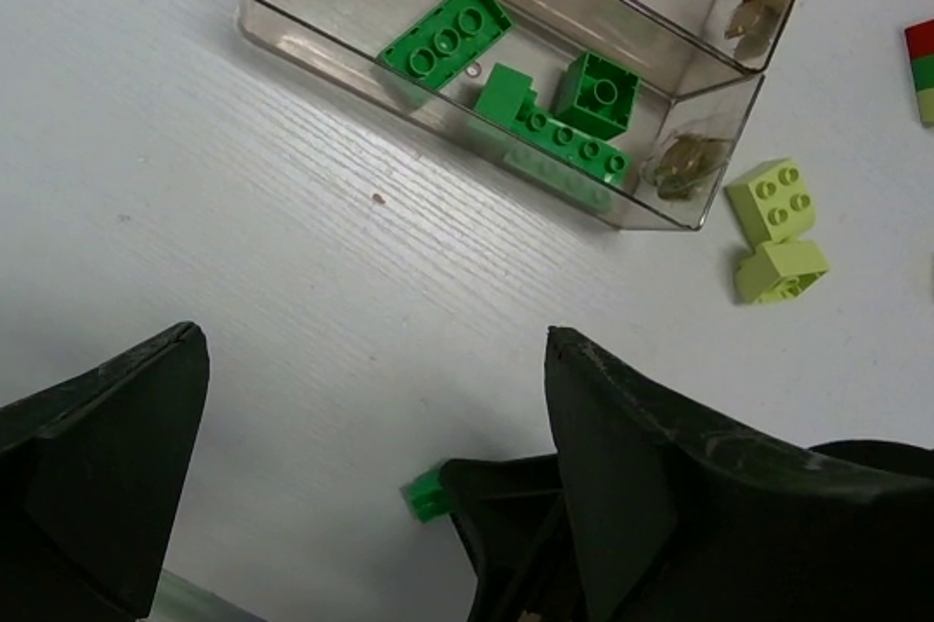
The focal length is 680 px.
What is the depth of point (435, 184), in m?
0.346
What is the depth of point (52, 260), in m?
0.310
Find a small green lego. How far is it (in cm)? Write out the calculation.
Position in the image: (770, 198)
Opposite edges: (756, 168), (788, 239)
Apparent size = √((788 - 756)² + (239 - 168)²) = 78 px
Real size ≈ 4.3 cm
Depth = focal length × real size / apparent size = 680 × 4.3 / 78 = 37.5 cm
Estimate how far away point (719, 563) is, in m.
0.067
